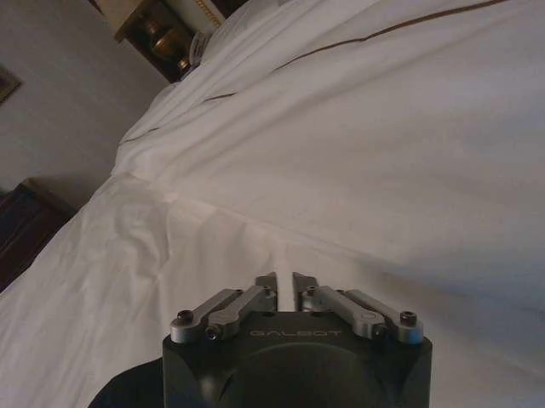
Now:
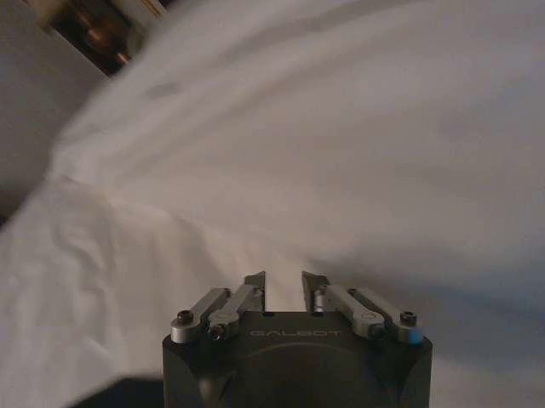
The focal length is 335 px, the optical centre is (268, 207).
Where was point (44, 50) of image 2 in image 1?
[116, 58]
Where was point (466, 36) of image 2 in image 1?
[499, 51]
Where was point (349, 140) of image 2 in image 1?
[382, 147]
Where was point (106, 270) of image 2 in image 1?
[160, 259]
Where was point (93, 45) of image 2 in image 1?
[158, 52]
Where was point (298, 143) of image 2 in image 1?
[335, 148]
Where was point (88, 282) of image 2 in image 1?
[144, 268]
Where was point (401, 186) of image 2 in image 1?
[427, 191]
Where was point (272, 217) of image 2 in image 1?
[308, 215]
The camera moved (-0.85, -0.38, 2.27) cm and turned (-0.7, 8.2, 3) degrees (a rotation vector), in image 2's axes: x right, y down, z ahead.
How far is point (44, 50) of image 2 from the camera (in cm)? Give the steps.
Match in image 1: (116, 58)
Lens distortion: small
Without the rotation = (116, 58) rotated by (0.7, -8.2, -3) degrees = (44, 51)
Parallax in y = 51 - 50 = 1 px, too small to triangulate
Estimated depth ~ 280.0 cm
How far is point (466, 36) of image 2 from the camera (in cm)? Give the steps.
Match in image 1: (499, 51)
Lens distortion: small
Without the rotation = (499, 51) rotated by (0.7, -8.2, -3) degrees = (428, 49)
Parallax in x = 428 - 466 = -38 px
Pixels from centre = 428 - 268 = 160 px
Depth = (focal length * move right - pixels from centre * move ahead) / parallax = (335 * (-0.85) - 160 * 2.27) / (-38) = (-284.75 - 363.2) / (-38) = -647.95 / (-38) = 17.1 cm
